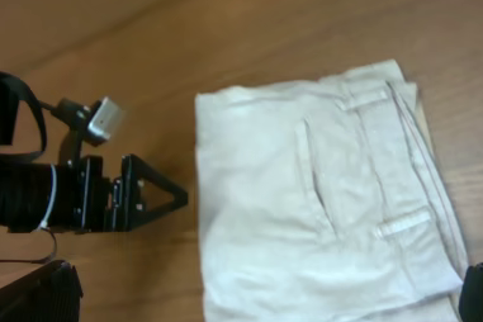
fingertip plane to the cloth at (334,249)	25 centimeters
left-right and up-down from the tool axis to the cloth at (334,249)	6 centimeters right, 20 centimeters down
